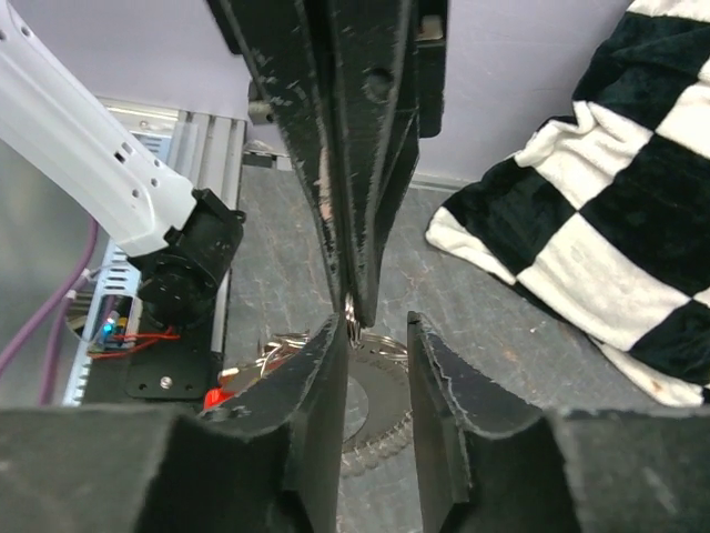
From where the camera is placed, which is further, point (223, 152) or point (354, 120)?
point (223, 152)

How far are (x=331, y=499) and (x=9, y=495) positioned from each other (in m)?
0.085

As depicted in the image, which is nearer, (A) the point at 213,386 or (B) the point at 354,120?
(B) the point at 354,120

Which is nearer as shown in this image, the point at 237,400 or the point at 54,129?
the point at 237,400

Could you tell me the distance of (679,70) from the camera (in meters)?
0.480

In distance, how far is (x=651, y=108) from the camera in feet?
1.640

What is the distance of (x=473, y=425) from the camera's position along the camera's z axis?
6.8 centimetres

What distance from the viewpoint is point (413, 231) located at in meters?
0.654

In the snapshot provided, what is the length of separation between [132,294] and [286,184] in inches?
9.52

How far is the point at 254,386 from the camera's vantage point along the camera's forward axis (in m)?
0.091

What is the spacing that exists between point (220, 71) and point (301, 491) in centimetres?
65.7

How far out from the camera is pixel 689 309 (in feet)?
1.739

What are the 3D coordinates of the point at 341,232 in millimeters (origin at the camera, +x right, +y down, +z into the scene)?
(-4, -11, 155)

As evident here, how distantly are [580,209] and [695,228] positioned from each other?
0.390ft

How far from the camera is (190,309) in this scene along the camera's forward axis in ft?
1.454

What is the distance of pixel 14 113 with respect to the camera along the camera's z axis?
0.309m

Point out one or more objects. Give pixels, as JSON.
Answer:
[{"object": "ring", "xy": [385, 343]}]

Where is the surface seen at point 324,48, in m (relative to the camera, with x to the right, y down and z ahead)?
(-0.008, -0.060, 0.133)
